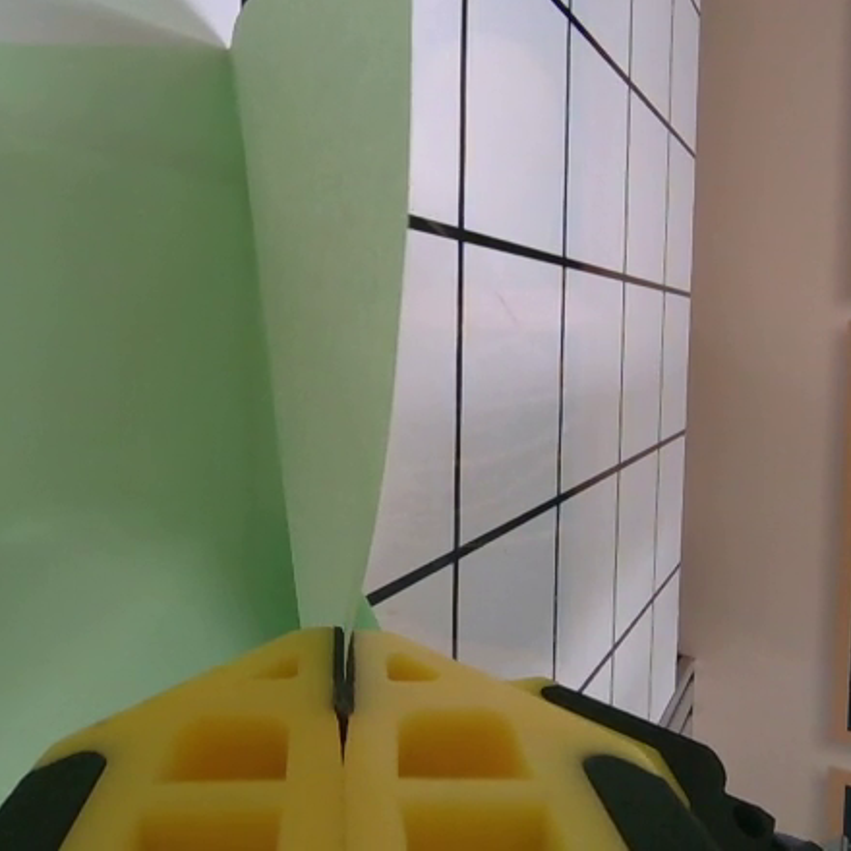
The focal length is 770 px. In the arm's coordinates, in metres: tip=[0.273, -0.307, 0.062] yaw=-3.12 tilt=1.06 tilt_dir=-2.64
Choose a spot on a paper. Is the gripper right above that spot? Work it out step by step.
Paper: pixel (16, 434)
Spot straight below the gripper: (66, 597)
Error right in the image: about -0.008 m
Error up in the image: about 0.026 m
Image right, in the arm's axes = (cos(yaw), sin(yaw)) = (cos(-3.12), sin(-3.12)) = (-1.000, -0.022)
Image up, in the arm's axes = (-sin(yaw), cos(yaw)) = (0.022, -1.000)
Move = error right * image right + error up * image up = -0.008 * (-1.000, -0.022) + 0.026 * (0.022, -1.000) = (0.009, -0.026) m
Target = tip + move = (0.273, -0.307) + (0.009, -0.026) = (0.282, -0.333) m
Distance to move = sqrt(0.009^2 + (-0.026)^2) = 0.028 m
Lined up (within 0.02 m)? 0.028 >= 0.02, so no
